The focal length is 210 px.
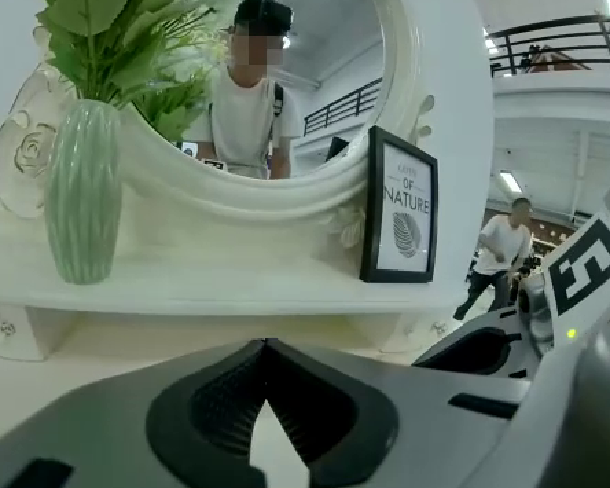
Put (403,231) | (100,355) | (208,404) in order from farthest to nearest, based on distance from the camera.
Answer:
(403,231) > (100,355) > (208,404)

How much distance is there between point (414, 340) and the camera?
0.910 feet

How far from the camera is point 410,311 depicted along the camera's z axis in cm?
23.0

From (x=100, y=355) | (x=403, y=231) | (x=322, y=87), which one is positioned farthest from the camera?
(x=322, y=87)

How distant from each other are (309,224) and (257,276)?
0.114 metres

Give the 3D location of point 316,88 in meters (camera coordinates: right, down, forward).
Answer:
(0.439, -3.814, 4.501)

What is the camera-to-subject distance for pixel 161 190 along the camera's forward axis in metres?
0.178

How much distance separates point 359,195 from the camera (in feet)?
0.973

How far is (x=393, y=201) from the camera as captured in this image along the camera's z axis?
11.06 inches

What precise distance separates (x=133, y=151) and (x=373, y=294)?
0.295m

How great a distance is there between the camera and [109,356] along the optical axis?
0.417 feet

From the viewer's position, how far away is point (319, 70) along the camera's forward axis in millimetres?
4010

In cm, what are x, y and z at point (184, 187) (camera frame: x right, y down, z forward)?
(-12.2, -6.0, 18.7)

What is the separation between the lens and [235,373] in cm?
7.4

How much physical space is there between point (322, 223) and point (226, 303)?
187mm

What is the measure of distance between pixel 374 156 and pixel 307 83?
17.642ft

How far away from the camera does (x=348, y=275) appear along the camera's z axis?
0.908 ft

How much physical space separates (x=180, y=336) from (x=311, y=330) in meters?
0.173

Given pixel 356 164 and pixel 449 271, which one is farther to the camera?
pixel 449 271

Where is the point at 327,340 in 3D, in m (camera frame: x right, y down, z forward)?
(0.034, 0.130, 0.273)

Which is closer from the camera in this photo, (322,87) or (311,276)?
(311,276)

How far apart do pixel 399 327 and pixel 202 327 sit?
0.820 ft

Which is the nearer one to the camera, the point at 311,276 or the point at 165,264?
the point at 165,264
